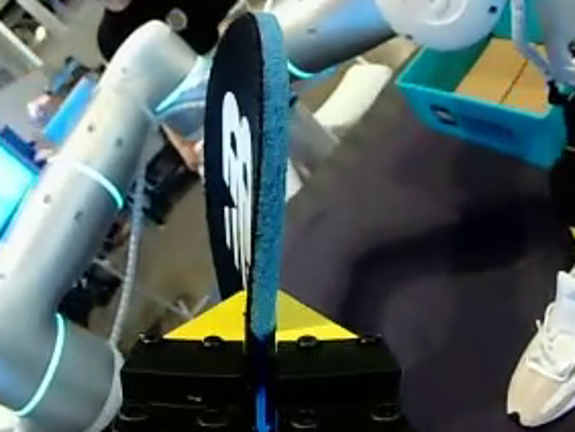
> distance camera the surface at (547, 416)
About 406mm
> Distance between the surface at (547, 416) and the surface at (508, 127) please
About 446mm
> Find the distance between the surface at (435, 418) and the camera.
About 547mm
> Of the surface at (508, 127) and the surface at (170, 308), which has the smaller depth?
The surface at (508, 127)
